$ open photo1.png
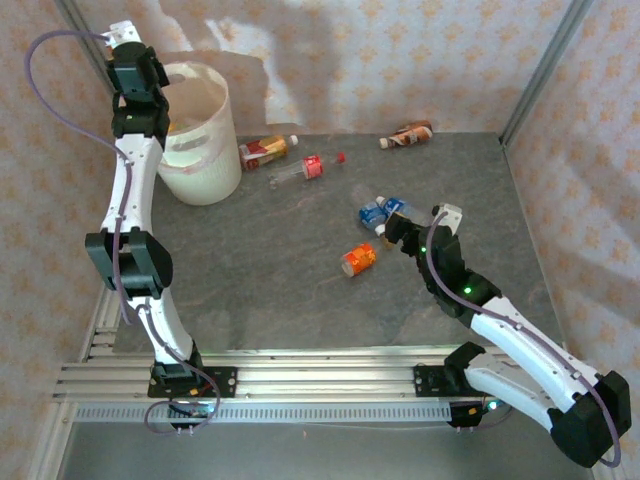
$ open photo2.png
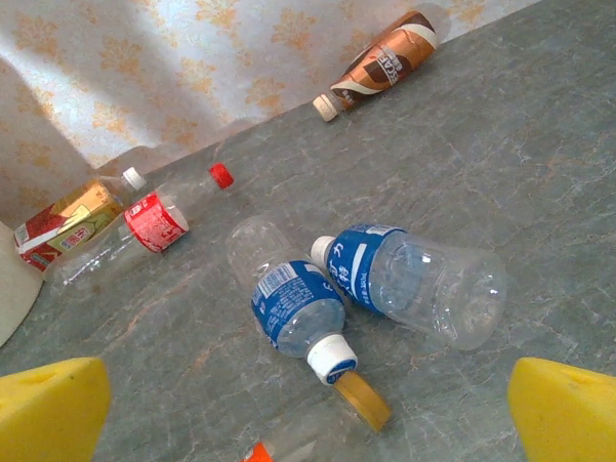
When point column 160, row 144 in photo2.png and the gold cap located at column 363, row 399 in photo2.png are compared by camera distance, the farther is point column 160, row 144 in photo2.png.
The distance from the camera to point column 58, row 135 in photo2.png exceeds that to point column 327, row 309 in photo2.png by 28.2 cm.
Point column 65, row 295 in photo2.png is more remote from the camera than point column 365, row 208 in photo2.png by 11.2 cm.
